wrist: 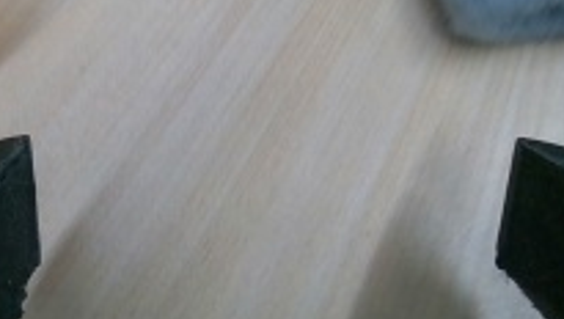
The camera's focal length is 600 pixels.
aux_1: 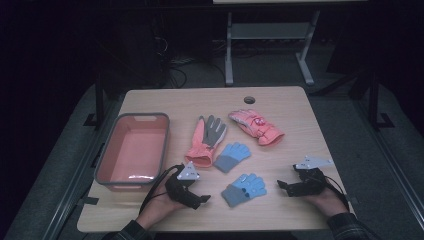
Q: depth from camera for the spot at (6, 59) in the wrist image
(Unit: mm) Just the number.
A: 121
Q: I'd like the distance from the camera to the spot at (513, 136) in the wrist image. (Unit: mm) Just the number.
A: 132
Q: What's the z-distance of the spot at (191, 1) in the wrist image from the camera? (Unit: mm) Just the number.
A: 133
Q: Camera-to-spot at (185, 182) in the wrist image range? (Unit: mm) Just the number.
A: 117
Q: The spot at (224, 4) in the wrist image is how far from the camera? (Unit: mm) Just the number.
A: 134
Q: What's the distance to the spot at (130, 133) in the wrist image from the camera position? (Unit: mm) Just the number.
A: 119
